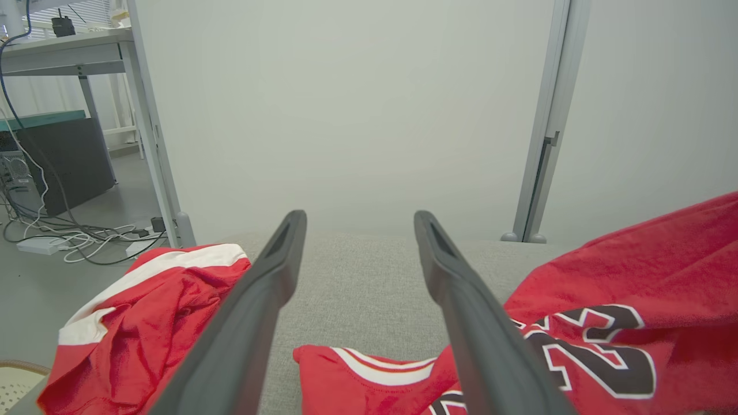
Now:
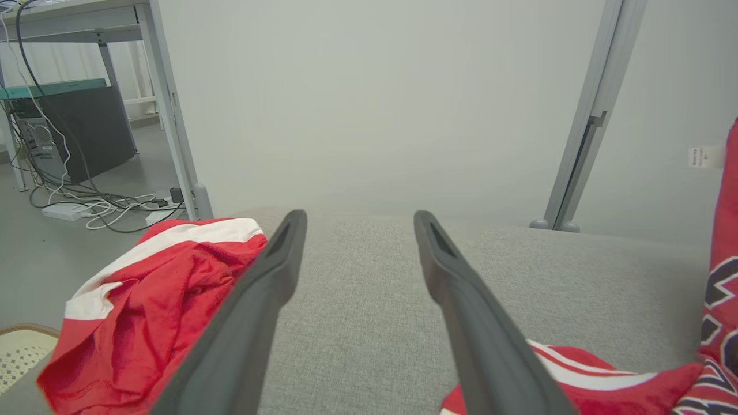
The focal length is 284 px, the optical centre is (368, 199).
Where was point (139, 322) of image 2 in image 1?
[133, 343]
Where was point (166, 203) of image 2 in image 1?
[147, 233]
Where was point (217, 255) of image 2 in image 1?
[204, 278]
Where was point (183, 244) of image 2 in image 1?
[172, 269]
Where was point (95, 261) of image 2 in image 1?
[73, 295]
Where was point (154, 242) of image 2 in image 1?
[144, 270]
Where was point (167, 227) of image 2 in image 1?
[156, 255]
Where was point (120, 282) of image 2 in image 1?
[113, 308]
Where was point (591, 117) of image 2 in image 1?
[546, 138]
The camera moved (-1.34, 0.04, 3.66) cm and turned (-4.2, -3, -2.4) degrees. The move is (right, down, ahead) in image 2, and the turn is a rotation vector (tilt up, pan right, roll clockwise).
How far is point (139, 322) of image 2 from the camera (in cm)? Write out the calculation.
Match in image 1: (133, 343)
Lens distortion: too large to triangulate
Estimated depth ≈ 21.8 cm
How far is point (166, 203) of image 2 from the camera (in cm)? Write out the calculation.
Match in image 1: (147, 233)
Lens distortion: small
Corrected for the turn = (147, 233) rotated by (4.2, 3, 2.4) degrees = (170, 203)
Shift in x = 170 − 166 = 4 px, too small to triangulate
Estimated depth ≈ 121.5 cm
